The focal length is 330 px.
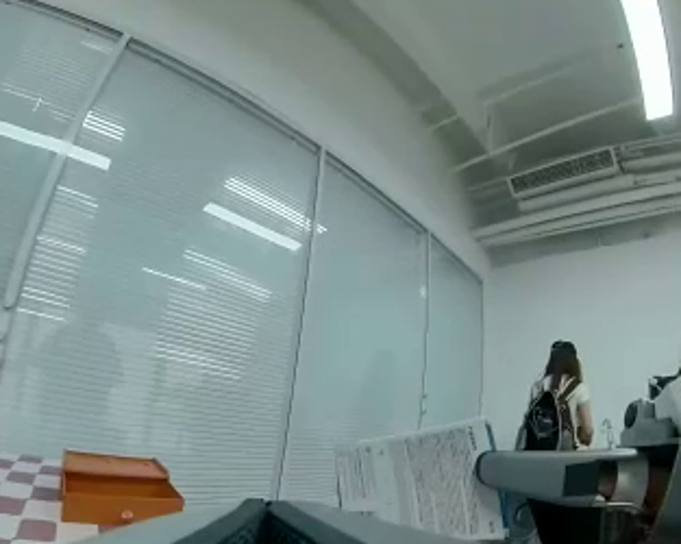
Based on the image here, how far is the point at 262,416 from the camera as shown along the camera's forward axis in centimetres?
117.2

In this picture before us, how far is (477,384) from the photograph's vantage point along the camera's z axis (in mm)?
2780

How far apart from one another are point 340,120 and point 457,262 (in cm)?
152.7

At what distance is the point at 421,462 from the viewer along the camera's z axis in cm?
24.2

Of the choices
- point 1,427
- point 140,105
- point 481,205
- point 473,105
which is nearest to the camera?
point 1,427

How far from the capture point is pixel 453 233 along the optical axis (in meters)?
2.888

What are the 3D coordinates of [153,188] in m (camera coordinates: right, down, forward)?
(-0.652, -0.331, 1.069)

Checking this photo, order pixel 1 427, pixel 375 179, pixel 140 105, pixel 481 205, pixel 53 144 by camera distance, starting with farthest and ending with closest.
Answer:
pixel 481 205 → pixel 375 179 → pixel 140 105 → pixel 53 144 → pixel 1 427

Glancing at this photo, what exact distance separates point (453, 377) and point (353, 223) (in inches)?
56.35

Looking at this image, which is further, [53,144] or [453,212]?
[453,212]

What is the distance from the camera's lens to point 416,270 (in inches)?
89.92

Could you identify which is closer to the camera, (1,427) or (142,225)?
(1,427)

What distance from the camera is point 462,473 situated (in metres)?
0.222

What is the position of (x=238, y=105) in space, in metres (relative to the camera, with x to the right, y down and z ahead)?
(-0.444, -0.806, 1.476)

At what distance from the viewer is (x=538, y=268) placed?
315.6cm

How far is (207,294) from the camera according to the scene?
113.0 centimetres

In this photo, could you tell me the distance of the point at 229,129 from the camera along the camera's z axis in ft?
4.589

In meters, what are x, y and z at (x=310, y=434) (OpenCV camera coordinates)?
(-0.111, 0.701, 1.312)

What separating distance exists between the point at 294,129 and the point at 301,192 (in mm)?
356

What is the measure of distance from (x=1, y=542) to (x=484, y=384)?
3320mm

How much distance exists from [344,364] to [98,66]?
167.9cm

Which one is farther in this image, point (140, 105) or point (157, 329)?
point (140, 105)

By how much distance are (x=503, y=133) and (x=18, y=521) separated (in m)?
3.823
